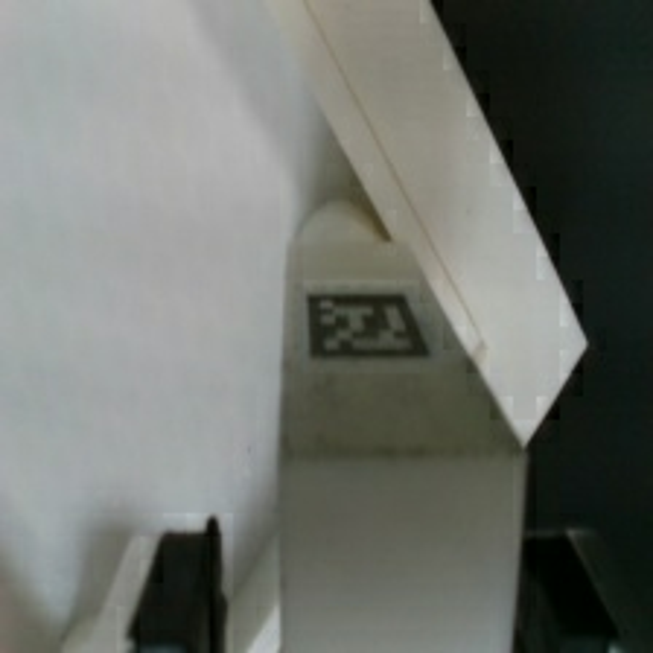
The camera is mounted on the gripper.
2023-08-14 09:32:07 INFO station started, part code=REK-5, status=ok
Please tell me the depth of the point at (62, 587) as seen from the camera. A rough figure will do. Answer in a sentence. -> The range from the camera to the point at (62, 587) is 15 cm.
Checking: how far is the point at (208, 322) from the tagged leg at (380, 395)? A rough figure will do. Answer in a sentence. -> Measured in 3D, the distance from the point at (208, 322) to the tagged leg at (380, 395) is 9 cm.
Could you figure out which of the tagged leg at (380, 395) and the point at (622, 53) is farther away? Answer in a sentence. -> As for the tagged leg at (380, 395) and the point at (622, 53), the farther away is the point at (622, 53).
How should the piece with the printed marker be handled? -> Hold it by its plain sides and keep the marker uncovered and clean.
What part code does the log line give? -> REK-5
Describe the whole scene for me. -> A pale, square-edged piece with a printed black-and-white marker stands in the middle, with a rounded white end at its far side. A long pale bar slants across the upper right, and dark gripper parts show at the bottom on both sides. The background is a light surface on the left and a very dark area on the right.
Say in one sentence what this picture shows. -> A close, blurry view of a pale block with a black-and-white square marker on it, next to a long pale bar.
how far away is the point at (138, 400) from the camera in this shot
A rough figure will do. Tell me briefly. -> The depth of the point at (138, 400) is 14 cm.
